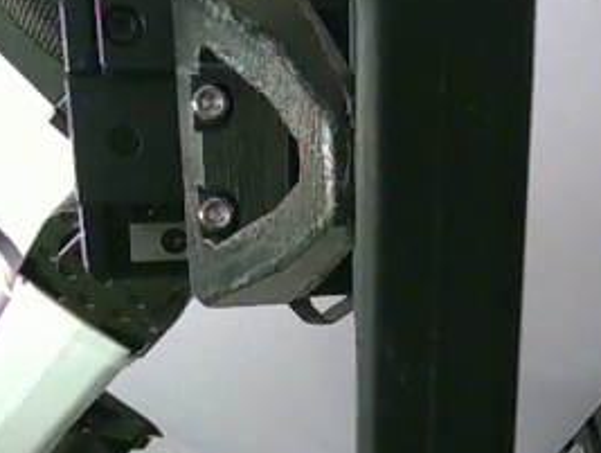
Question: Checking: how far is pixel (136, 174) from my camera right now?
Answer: roughly 21 cm

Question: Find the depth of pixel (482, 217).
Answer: roughly 6 cm

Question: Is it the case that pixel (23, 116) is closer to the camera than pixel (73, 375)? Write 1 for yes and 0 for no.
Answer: 0

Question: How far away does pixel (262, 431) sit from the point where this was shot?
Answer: roughly 79 cm

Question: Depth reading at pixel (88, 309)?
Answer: roughly 35 cm

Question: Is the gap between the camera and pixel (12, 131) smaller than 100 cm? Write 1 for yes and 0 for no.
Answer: 1

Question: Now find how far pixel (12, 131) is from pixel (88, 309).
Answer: roughly 41 cm

